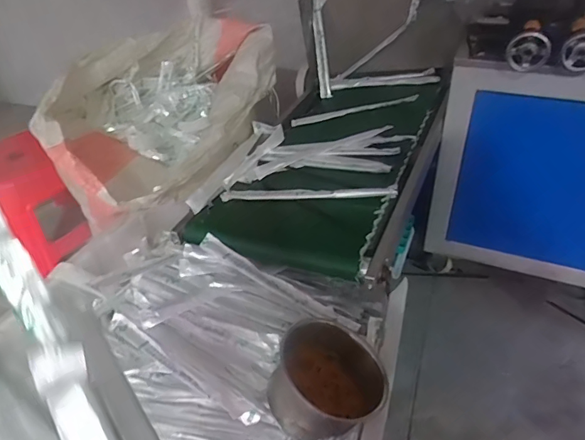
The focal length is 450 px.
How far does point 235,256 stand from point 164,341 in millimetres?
168

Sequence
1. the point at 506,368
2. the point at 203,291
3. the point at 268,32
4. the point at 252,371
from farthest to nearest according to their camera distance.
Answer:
the point at 506,368 > the point at 268,32 > the point at 203,291 > the point at 252,371

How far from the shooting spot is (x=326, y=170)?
2.685 feet

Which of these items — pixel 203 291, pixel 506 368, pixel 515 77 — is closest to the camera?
pixel 203 291

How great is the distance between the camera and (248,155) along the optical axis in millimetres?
878

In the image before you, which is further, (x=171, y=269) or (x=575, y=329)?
(x=575, y=329)

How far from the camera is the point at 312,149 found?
2.873ft

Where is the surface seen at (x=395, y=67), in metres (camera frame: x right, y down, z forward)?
(0.245, -0.361, 1.057)

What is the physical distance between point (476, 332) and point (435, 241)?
238mm

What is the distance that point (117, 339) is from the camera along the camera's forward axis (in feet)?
2.100

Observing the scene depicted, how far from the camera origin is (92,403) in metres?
0.168

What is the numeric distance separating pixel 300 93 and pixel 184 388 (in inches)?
31.62

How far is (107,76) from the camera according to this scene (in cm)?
85.3

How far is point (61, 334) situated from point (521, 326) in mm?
1122

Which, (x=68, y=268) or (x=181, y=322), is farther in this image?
(x=68, y=268)

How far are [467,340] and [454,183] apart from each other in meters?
0.383

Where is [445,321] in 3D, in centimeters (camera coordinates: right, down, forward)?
(37.9, 25.0, 110.0)

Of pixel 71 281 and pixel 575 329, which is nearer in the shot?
pixel 71 281

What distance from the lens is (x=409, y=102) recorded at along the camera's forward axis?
97.1 cm

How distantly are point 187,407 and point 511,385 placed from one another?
773 mm

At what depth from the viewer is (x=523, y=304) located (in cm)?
113.5

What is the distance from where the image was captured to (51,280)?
2.263 ft

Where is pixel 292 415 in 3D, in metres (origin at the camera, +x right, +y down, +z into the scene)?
(0.000, 0.219, 0.500)
